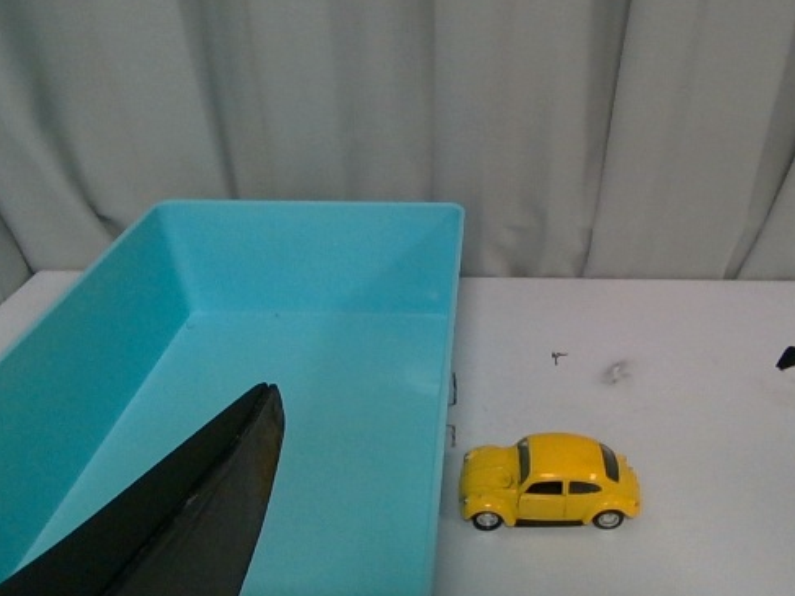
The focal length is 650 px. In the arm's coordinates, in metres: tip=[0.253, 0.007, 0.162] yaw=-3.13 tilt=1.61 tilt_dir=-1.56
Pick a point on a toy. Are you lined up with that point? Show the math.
Toy: pixel (546, 480)
Going straight down, the gripper lands: below the image
Offset right in the image: about 0.035 m
Offset up in the image: about 0.182 m
Image right, in the arm's axes = (cos(yaw), sin(yaw)) = (cos(-3.13), sin(-3.13)) = (-1.000, -0.012)
Image up, in the arm's axes = (-sin(yaw), cos(yaw)) = (0.012, -1.000)
Move = offset right * image right + offset up * image up = 0.035 * (-1.000, -0.012) + 0.182 * (0.012, -1.000) = (-0.033, -0.182) m
Target = tip + move = (0.253, 0.007) + (-0.033, -0.182) = (0.220, -0.175) m
Length of the move = sqrt((-0.033)^2 + (-0.182)^2) = 0.185 m
Lined up (within 0.02 m)? 0.185 >= 0.02, so no
